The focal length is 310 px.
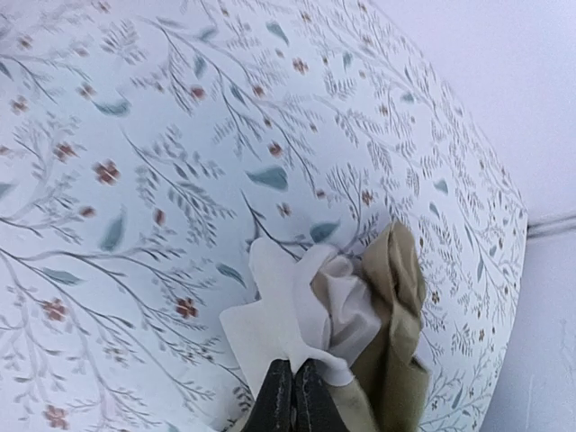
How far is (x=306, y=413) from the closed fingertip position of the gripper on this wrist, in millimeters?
31

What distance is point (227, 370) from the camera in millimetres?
188

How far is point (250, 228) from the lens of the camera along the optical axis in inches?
8.58

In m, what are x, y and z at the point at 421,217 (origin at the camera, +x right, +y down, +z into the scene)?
(0.142, 0.004, 0.309)

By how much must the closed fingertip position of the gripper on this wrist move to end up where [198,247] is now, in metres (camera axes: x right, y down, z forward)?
(-0.062, -0.030, 0.104)

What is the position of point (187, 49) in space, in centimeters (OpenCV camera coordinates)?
(-8.6, -13.7, 22.2)

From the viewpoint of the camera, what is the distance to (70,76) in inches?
6.81

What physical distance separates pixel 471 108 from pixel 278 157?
1.257 ft

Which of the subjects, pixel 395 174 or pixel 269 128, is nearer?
pixel 269 128

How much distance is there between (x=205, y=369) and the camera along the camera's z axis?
182 millimetres

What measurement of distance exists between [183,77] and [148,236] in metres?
0.126

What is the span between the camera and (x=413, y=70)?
0.374 meters

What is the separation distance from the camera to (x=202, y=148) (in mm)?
213

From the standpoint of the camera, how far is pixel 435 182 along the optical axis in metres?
0.336

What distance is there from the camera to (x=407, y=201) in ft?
0.993

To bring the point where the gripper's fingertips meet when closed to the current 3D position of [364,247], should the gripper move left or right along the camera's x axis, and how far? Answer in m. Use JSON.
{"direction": "right", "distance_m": 0.064}

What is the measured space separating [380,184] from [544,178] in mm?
408

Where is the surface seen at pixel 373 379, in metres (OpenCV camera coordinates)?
(0.067, 0.132, 0.214)

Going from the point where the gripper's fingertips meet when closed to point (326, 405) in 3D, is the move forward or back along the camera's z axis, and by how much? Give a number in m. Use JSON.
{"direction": "back", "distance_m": 0.029}

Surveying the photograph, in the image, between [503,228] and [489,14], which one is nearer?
[489,14]

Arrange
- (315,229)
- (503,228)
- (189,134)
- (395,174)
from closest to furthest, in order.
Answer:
(189,134)
(315,229)
(395,174)
(503,228)

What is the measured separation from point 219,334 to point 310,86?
0.227 m

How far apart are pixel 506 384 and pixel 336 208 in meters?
0.439

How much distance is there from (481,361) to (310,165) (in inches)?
13.76

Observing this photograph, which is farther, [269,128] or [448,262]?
[448,262]

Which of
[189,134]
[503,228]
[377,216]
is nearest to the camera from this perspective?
[189,134]

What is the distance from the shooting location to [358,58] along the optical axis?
32.1 centimetres
